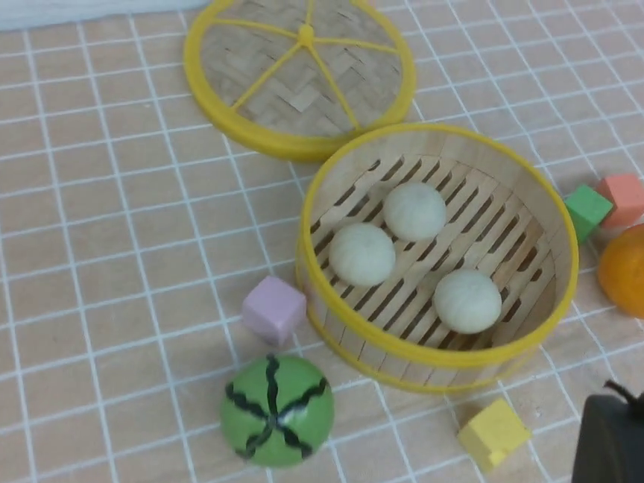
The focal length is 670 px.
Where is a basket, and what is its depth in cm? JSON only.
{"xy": [507, 235], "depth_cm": 57.1}
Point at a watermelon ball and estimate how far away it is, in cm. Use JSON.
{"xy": [279, 399], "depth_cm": 41.7}
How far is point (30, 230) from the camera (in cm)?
52.9
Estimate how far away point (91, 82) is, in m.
0.612
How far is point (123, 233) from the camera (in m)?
0.541
